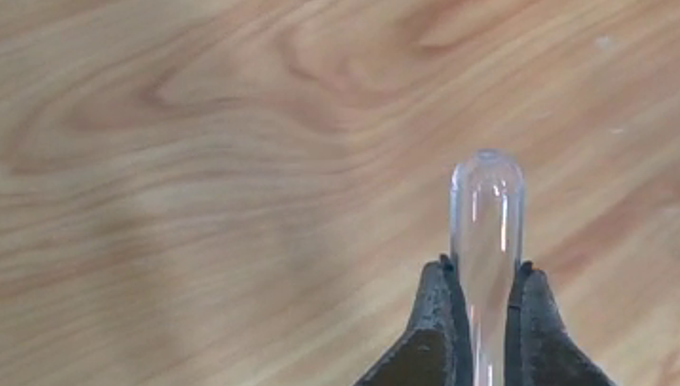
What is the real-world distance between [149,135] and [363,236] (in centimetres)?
6.8

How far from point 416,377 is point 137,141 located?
0.503 feet

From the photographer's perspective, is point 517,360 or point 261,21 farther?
point 261,21

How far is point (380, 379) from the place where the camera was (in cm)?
9.4

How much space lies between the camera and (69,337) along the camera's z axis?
22.1 centimetres

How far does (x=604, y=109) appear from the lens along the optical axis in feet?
0.971

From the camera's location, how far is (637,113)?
0.303 metres

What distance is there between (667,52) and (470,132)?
0.337 ft

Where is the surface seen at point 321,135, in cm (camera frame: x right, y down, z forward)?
(-0.4, -1.7, 25.0)

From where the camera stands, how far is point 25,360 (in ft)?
0.711

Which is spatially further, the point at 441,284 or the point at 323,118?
the point at 323,118

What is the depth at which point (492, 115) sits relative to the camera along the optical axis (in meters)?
0.276

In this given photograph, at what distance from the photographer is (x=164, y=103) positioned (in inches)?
9.16

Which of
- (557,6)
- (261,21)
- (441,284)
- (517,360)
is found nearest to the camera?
(517,360)

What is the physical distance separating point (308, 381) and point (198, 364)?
0.032 metres

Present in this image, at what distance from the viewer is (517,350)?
0.325 ft

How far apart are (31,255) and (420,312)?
132 mm

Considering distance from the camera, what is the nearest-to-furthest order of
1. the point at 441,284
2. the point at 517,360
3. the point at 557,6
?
the point at 517,360, the point at 441,284, the point at 557,6

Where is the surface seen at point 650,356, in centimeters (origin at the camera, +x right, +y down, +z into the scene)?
(11.8, 6.3, 29.9)

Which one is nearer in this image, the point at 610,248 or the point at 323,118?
the point at 323,118

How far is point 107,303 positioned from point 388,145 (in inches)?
3.61

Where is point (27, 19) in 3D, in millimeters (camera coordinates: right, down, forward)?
(-75, -43, 221)

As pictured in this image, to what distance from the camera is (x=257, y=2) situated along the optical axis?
0.245m
